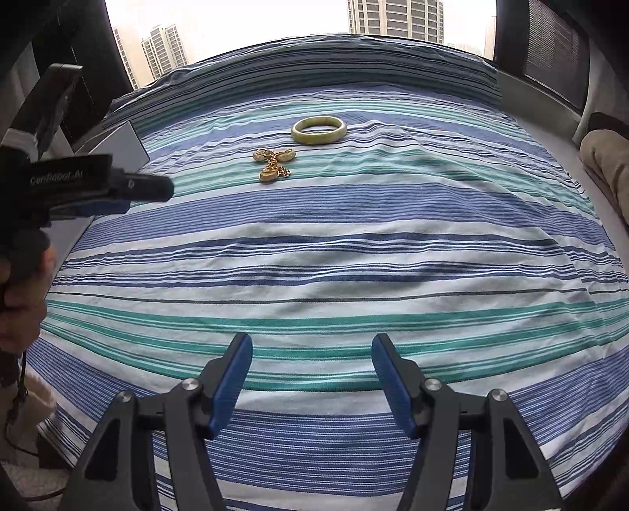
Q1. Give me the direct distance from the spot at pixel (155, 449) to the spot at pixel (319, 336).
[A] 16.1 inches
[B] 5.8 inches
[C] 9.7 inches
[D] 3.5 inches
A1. [B] 5.8 inches

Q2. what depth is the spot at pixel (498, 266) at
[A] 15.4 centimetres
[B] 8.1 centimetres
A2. [A] 15.4 centimetres

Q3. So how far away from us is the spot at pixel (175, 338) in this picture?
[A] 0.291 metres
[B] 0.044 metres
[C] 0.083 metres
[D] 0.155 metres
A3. [D] 0.155 metres

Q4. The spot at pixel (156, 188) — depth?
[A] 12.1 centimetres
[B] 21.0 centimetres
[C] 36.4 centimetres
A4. [A] 12.1 centimetres

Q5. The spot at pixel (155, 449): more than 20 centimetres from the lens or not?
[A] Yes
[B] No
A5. [B] No

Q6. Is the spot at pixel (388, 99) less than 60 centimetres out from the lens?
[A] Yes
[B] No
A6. [A] Yes

